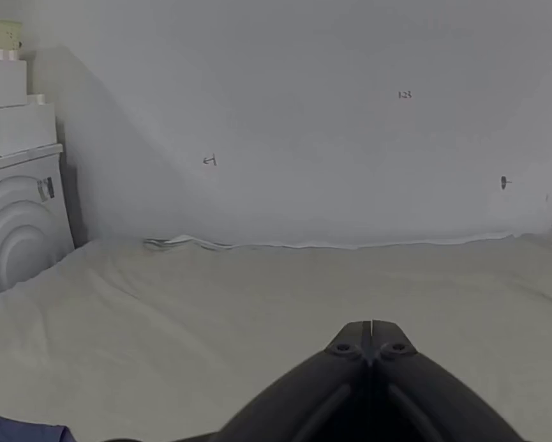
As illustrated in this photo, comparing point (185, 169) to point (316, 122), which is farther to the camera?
point (185, 169)

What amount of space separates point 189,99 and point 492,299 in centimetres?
106.6

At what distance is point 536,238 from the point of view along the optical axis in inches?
35.66

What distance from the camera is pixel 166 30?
1.112 m

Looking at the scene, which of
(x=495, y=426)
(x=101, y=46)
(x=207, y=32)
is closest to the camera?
(x=495, y=426)

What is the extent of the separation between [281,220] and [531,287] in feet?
2.578

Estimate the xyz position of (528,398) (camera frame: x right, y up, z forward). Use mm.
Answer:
(344, -281, 403)

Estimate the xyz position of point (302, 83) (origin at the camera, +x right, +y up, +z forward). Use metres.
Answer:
(0.071, 0.418, 1.058)

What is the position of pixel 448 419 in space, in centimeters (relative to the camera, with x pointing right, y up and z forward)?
(3.2, -4.2, 6.2)

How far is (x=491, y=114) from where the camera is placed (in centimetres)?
94.1

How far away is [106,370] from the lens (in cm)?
59.0

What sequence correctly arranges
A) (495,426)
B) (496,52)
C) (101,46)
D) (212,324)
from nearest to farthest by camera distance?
(495,426)
(212,324)
(496,52)
(101,46)

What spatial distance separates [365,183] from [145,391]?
850mm

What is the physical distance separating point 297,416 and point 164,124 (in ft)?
4.130

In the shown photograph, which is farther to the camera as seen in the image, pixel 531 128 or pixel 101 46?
pixel 101 46

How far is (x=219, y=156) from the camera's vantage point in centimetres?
119.4

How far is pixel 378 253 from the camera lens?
984mm

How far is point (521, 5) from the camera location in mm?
805

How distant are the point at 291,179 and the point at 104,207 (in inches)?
30.57

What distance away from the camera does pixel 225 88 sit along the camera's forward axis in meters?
1.121

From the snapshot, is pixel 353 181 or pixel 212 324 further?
pixel 353 181

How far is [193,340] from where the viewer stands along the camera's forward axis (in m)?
0.675

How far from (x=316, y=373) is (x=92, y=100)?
1.464 m
